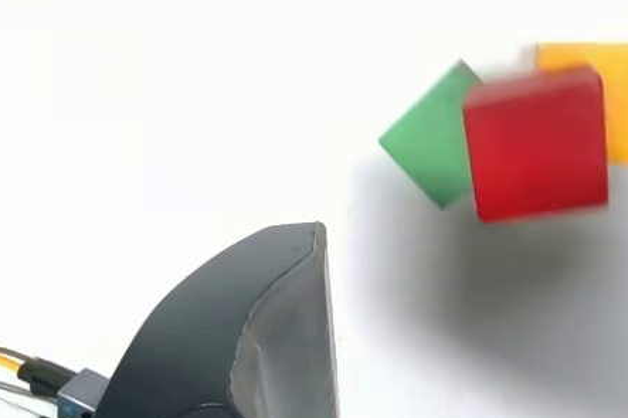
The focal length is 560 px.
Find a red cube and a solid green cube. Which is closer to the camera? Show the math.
Red cube: at (533, 126), depth: about 16.8 cm
Solid green cube: at (427, 143), depth: about 24.0 cm
Depths: 16.8 < 24.0
Closer: red cube
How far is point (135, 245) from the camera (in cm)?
33.7
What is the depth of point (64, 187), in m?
0.332
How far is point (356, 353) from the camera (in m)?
0.325
